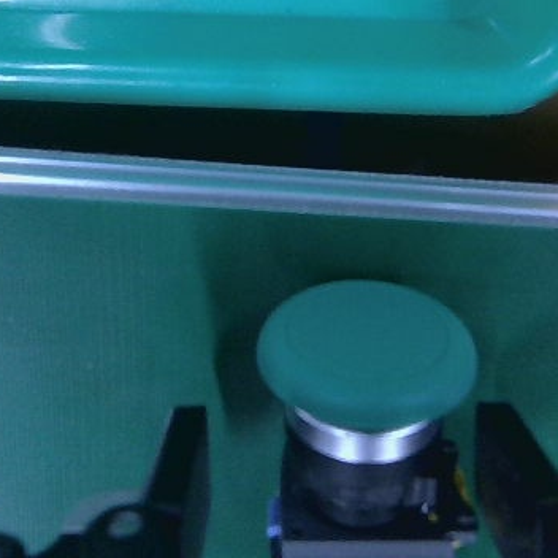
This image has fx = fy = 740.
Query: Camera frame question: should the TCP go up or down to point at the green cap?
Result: up
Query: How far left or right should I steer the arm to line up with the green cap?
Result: right by 0.4 centimetres
